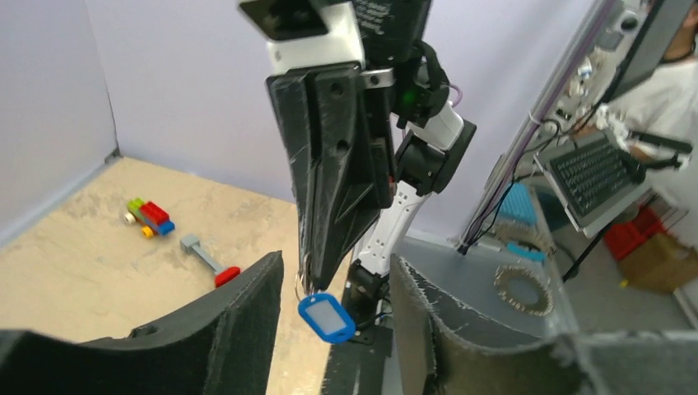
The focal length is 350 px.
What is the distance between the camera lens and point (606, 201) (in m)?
0.766

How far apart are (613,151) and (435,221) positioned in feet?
1.562

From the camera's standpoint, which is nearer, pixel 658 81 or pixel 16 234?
pixel 16 234

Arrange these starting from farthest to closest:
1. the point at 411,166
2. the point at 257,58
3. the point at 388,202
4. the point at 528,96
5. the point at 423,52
the point at 257,58 → the point at 528,96 → the point at 411,166 → the point at 423,52 → the point at 388,202

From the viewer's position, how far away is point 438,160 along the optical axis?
0.555m

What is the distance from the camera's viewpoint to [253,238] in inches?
34.82

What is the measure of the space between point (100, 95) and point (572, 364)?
3.763 feet

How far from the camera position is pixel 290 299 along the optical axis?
30.61 inches

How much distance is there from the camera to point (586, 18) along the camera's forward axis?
0.625 m

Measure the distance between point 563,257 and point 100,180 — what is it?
2.408 m

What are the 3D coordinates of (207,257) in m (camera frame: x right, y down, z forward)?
(-0.329, 0.126, 0.785)

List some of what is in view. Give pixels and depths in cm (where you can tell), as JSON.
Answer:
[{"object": "thin metal keyring", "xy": [302, 282]}, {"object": "keys", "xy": [327, 317], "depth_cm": 19.9}]

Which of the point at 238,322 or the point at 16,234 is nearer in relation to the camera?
the point at 238,322

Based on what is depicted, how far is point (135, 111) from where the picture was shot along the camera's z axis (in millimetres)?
952

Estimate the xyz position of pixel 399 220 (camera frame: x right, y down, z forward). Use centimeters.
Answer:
(8.0, 3.5, 62.9)

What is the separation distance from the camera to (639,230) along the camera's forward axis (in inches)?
96.26

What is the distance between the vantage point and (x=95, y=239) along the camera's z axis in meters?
0.781

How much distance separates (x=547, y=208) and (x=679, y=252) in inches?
58.45
